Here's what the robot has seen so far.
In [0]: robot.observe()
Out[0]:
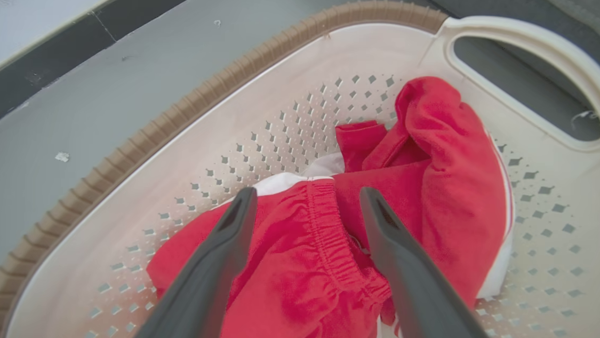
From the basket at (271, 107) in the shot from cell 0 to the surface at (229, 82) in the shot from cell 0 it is 4 centimetres.
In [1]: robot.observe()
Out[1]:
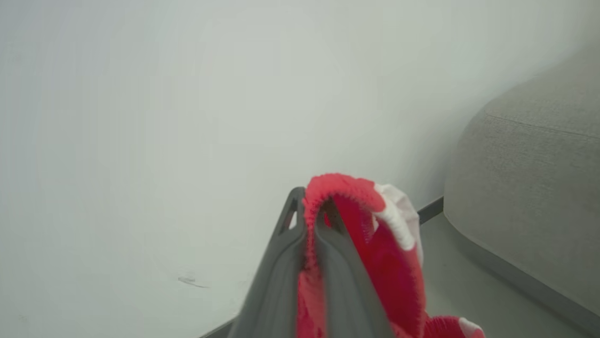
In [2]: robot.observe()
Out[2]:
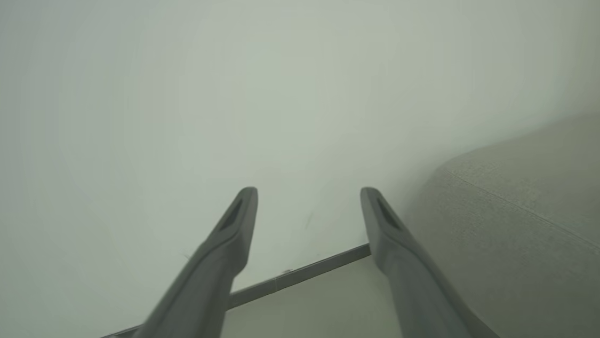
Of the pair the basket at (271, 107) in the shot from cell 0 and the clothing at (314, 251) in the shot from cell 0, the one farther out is the basket.
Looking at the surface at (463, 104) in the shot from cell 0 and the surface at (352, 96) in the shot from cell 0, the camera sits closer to the surface at (463, 104) in the shot from cell 0.
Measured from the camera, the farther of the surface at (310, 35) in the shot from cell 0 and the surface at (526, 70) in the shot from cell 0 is the surface at (526, 70) in the shot from cell 0.
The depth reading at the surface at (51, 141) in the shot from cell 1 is 28 centimetres.
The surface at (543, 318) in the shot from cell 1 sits 39 centimetres from the camera.
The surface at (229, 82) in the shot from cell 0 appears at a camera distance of 14 centimetres.
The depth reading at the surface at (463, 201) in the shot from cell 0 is 12 centimetres.
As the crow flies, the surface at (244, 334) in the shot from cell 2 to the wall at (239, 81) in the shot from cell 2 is 50 centimetres.
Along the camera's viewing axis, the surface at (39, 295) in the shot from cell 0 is 12 centimetres out.
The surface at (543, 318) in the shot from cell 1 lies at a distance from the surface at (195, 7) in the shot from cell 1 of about 68 centimetres.
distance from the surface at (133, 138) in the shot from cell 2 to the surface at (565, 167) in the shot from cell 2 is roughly 70 centimetres
